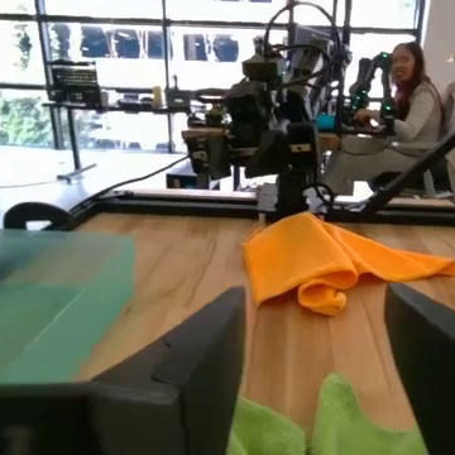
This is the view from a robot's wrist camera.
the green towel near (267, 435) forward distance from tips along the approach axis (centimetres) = 12
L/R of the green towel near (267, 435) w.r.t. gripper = left
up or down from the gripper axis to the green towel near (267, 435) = down
